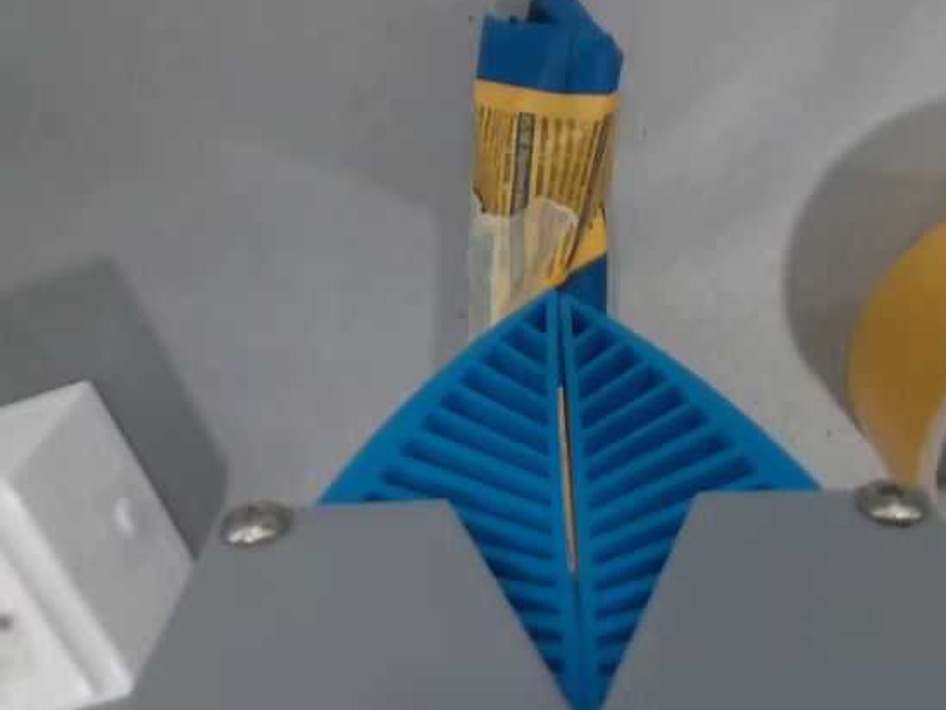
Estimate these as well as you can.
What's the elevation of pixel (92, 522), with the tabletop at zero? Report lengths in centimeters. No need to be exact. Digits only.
3
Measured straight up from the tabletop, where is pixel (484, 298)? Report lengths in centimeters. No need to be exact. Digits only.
3
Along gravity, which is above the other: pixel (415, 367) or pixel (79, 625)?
pixel (79, 625)
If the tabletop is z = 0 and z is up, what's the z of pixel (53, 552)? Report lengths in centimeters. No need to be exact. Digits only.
4
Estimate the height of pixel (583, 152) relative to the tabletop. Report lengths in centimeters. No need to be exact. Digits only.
3
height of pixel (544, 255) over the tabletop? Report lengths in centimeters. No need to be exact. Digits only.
3
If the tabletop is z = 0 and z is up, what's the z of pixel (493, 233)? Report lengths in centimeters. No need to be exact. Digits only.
3
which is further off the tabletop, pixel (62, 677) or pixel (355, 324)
pixel (62, 677)
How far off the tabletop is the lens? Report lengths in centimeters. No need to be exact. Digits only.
23
